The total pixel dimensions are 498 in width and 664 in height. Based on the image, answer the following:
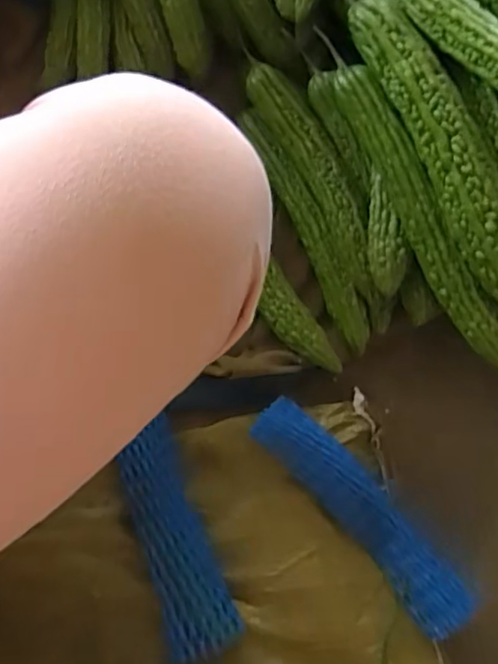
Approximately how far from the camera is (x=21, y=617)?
54.9 cm

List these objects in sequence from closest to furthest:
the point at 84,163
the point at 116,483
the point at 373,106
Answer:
the point at 84,163, the point at 373,106, the point at 116,483

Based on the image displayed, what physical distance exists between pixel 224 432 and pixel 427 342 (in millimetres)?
223

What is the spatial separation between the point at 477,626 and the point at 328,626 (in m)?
0.136

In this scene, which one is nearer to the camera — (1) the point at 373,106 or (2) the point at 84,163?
(2) the point at 84,163

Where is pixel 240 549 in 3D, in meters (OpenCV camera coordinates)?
(-0.011, 0.199, 0.583)

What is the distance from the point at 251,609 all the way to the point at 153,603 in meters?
0.090

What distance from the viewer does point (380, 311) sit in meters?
0.610

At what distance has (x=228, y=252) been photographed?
9.03 inches

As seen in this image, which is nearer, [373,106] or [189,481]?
[373,106]

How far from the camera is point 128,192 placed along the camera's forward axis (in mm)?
199

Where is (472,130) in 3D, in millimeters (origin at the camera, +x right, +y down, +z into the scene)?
(181, -166, 475)

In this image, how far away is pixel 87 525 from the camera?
57.1 cm

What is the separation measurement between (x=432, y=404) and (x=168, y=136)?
18.89 inches

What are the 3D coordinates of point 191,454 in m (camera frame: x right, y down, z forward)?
(-0.058, 0.115, 0.592)

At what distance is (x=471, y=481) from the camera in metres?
0.607

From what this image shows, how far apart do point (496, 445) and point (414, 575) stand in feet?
0.493

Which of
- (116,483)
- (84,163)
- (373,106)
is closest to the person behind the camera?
(84,163)

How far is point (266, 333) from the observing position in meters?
0.606

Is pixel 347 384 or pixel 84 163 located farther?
pixel 347 384

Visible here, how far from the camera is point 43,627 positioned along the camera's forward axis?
1.799 feet

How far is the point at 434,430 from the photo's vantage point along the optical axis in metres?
0.613

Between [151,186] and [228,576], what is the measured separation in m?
0.465
